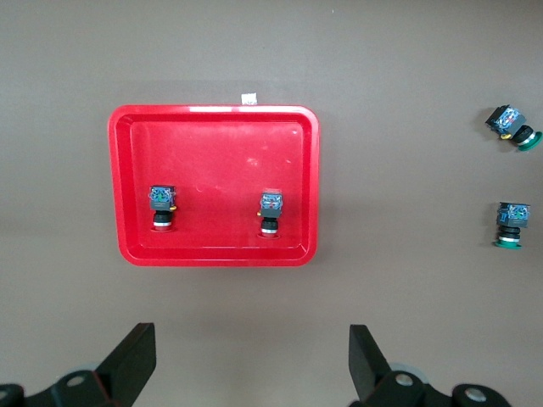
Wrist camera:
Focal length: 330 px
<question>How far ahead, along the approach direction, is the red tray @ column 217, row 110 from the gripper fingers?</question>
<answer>Along the gripper's pointing direction, the red tray @ column 217, row 110 lies ahead of the fingertips by 36.1 cm.</answer>
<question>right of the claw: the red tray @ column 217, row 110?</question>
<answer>no</answer>
